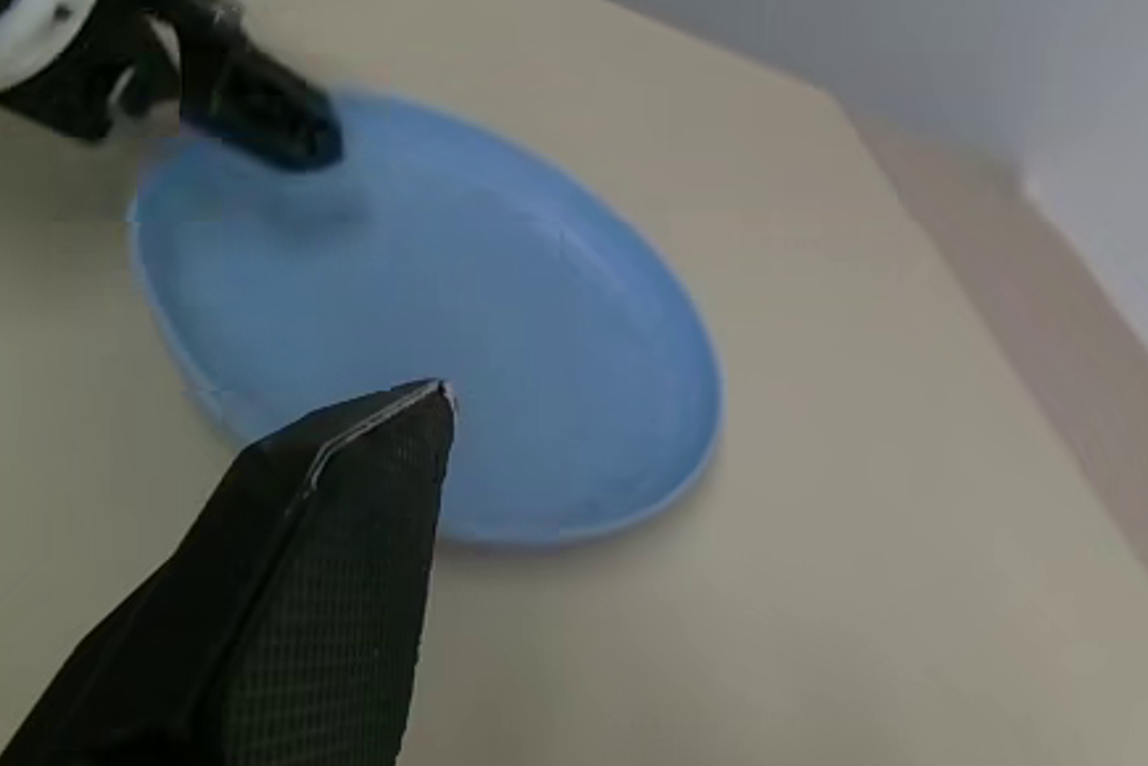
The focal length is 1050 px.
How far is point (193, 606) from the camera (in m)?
0.06
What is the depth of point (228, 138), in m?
0.30
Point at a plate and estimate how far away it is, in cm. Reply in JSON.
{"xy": [584, 342], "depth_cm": 38.7}
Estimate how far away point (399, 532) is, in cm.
8.5
